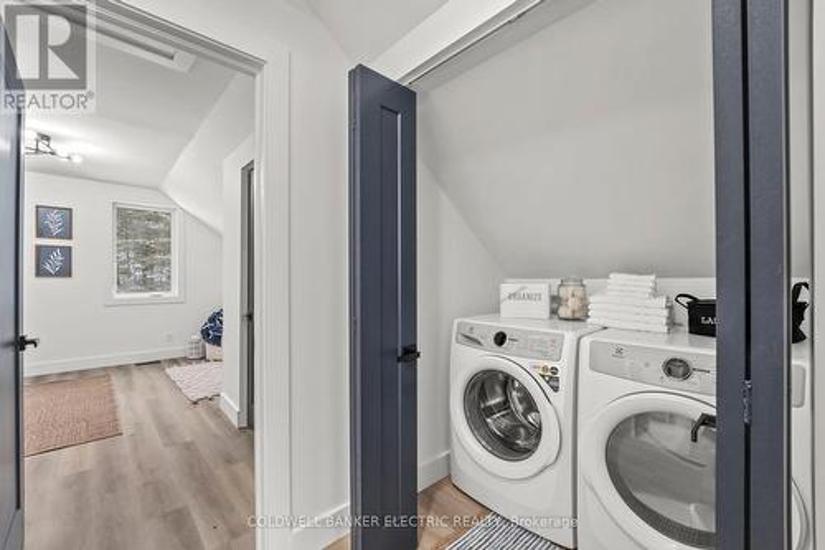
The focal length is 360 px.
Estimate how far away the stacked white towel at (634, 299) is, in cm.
160.9
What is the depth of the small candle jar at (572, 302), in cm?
188.4
